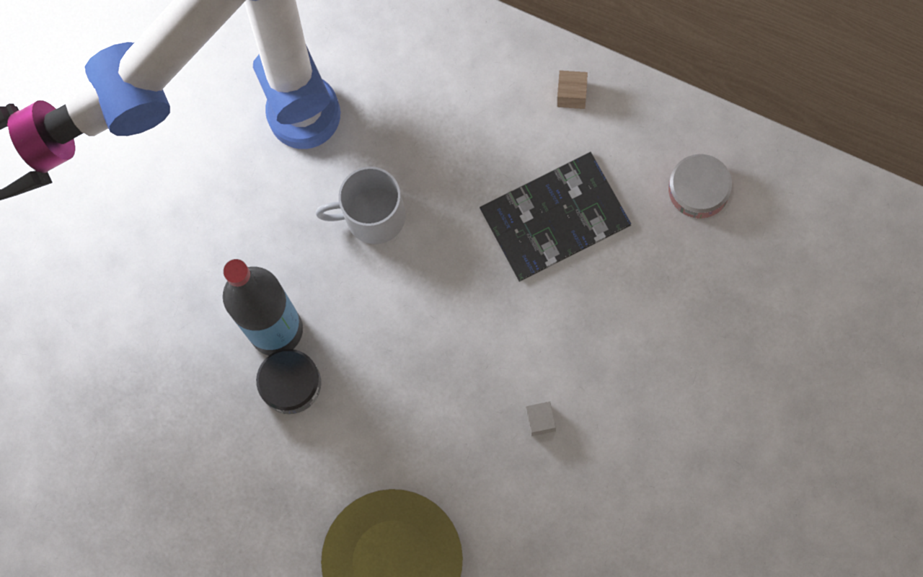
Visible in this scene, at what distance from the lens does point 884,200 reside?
2266 mm

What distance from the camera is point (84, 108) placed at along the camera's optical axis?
77.94 inches

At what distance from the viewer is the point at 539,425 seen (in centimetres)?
218.3

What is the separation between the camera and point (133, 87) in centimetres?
195.3

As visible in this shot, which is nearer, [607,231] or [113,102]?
[113,102]

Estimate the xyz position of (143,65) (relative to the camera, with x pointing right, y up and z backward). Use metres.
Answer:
(-0.376, 0.263, -1.937)

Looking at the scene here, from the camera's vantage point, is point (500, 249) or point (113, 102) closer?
point (113, 102)

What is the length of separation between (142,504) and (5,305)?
0.35 m

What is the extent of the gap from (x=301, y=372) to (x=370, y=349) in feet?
0.34

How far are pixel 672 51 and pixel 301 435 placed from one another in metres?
1.16

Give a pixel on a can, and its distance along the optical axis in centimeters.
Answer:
[288, 381], 220.7 centimeters

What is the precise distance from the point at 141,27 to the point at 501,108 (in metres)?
0.54

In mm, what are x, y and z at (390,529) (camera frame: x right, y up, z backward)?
(-94, -321, -2180)

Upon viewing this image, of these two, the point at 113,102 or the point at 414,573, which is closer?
the point at 113,102

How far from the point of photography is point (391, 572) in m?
2.17

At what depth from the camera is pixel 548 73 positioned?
234.0 cm

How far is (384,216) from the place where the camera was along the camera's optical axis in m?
2.29

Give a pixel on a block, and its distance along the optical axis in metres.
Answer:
(541, 418), 2.185 metres

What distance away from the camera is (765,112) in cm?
294.9
